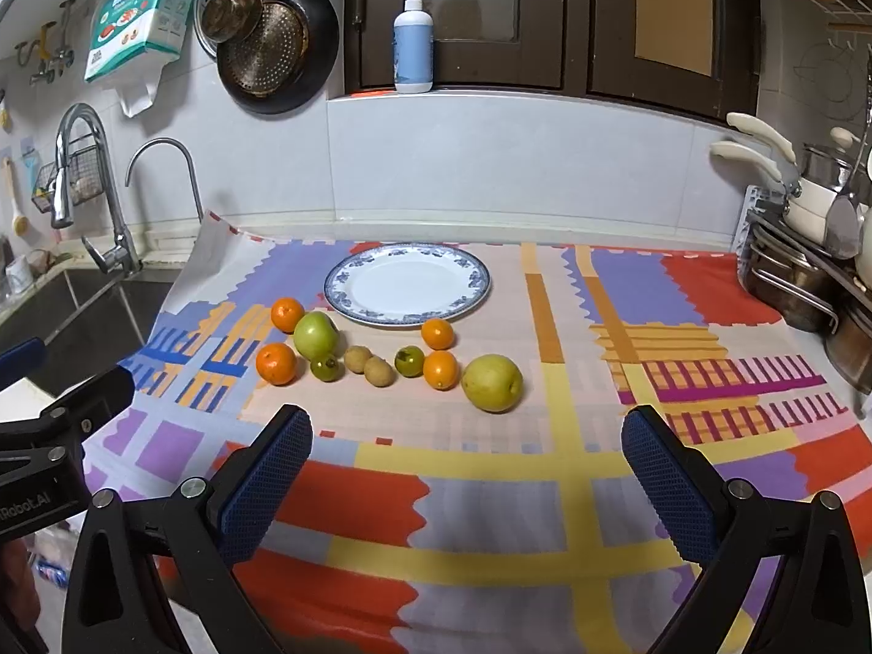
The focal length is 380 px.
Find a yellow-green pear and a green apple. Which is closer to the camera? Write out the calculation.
Yellow-green pear: at (493, 383), depth: about 29.0 cm
Green apple: at (316, 336), depth: about 33.5 cm
Comparison: 29.0 < 33.5
Closer to the camera: yellow-green pear
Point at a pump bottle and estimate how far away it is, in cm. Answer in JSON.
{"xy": [413, 45], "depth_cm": 45.3}
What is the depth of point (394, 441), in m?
0.279
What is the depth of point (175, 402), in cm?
28.3
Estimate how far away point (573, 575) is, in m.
0.181
